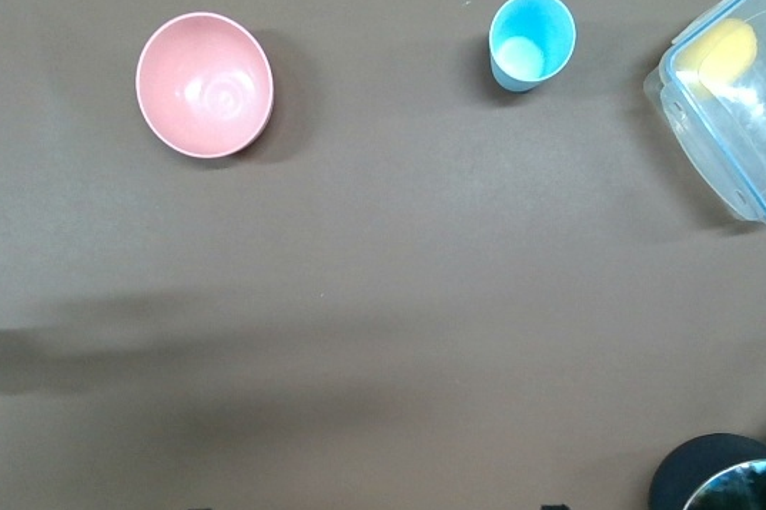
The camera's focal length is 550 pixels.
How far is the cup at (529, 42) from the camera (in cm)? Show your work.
True size ≈ 8.0 cm
Edge pixels: (489, 42), (574, 42)
Apparent size = 574 - 489 = 85 px
Depth = focal length × true size / apparent size = 550 × 8.0 / 85 = 51.8 cm
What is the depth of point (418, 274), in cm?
60.0
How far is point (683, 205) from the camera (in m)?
0.58
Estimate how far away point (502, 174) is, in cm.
58.1
